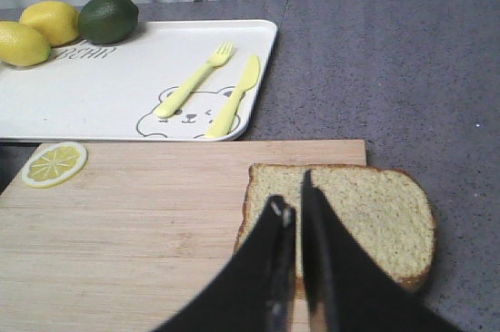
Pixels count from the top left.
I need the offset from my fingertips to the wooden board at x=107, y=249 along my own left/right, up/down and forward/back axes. 0.145 m to the left, 0.159 m down, 0.190 m forward
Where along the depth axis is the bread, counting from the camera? 0.337 m
